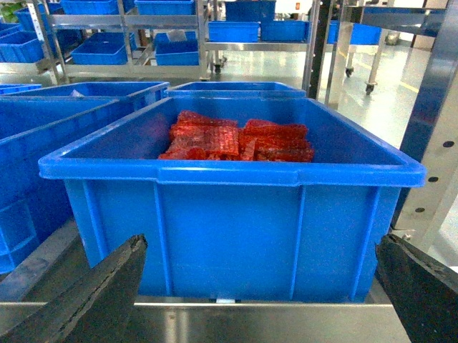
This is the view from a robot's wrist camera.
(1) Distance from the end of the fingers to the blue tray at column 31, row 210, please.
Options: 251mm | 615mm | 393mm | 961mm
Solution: 393mm
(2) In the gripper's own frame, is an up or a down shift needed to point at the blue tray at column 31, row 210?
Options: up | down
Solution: down
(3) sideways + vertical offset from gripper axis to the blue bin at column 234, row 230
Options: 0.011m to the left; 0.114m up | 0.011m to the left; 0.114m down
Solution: 0.011m to the left; 0.114m down
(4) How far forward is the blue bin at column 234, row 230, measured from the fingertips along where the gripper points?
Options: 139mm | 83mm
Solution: 139mm
